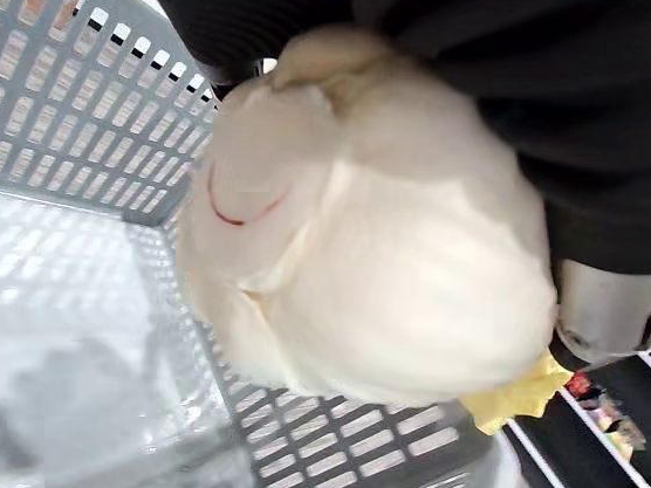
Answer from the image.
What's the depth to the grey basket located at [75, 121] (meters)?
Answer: 0.255 m
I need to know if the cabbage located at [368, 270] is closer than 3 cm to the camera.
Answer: No
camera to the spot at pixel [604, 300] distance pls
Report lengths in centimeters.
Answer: 6.4 cm
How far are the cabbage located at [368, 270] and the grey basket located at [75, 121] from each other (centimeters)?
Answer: 27.2 cm
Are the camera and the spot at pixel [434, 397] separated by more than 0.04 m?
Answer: Yes
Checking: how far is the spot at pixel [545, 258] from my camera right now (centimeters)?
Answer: 6.7 cm
